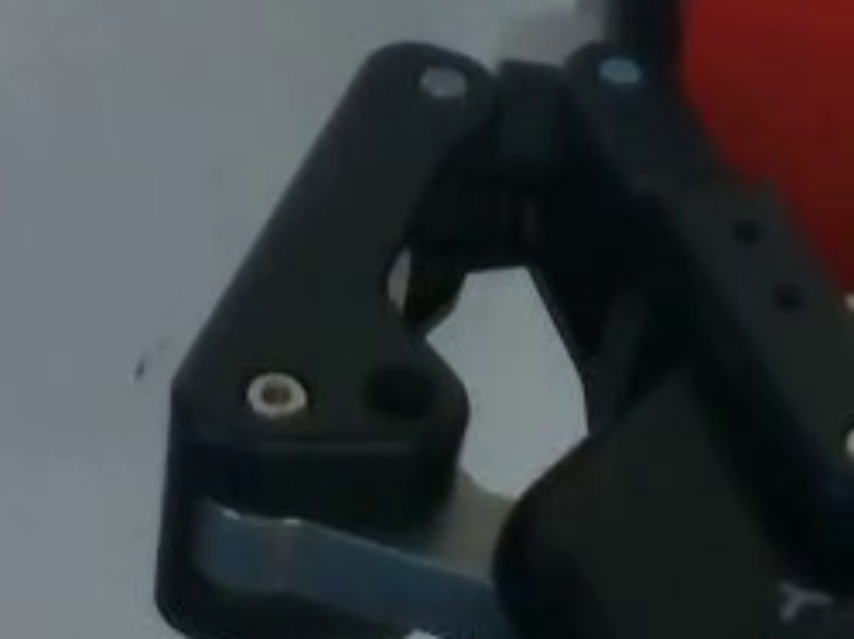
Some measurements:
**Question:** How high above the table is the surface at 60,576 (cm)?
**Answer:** Roughly 0.0 centimeters

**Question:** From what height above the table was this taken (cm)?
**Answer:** Roughly 34.3 centimeters

